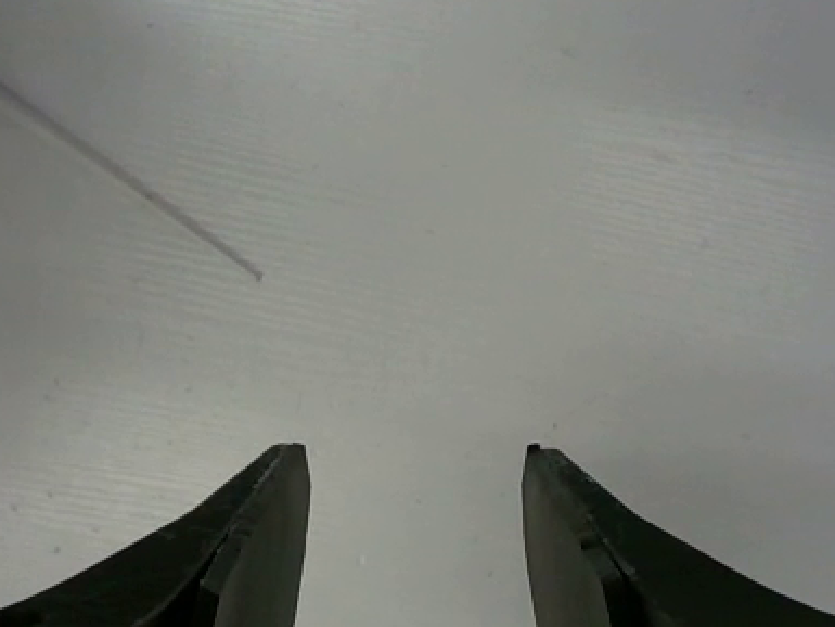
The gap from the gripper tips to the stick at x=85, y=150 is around 234 millimeters.
